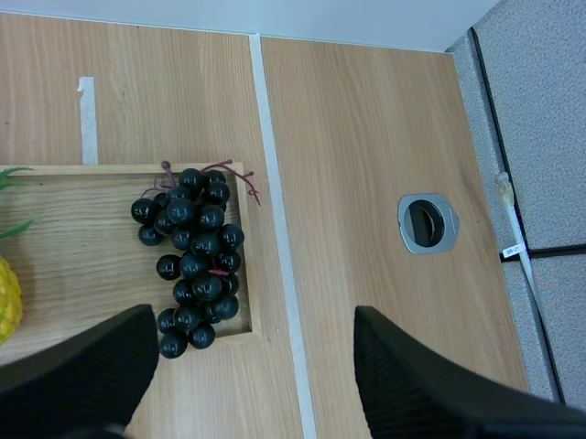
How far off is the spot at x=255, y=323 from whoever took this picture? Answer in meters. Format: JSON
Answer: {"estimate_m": 0.31}
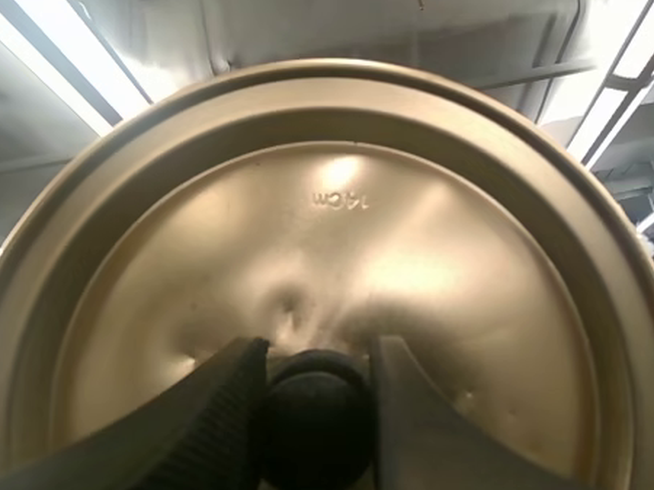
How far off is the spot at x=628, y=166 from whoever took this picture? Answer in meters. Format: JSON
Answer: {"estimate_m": 4.47}
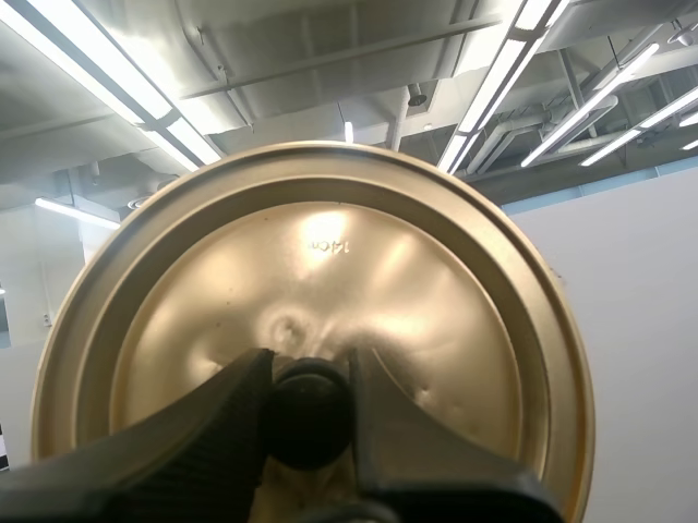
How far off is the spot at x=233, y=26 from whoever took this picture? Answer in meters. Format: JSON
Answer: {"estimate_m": 1.86}
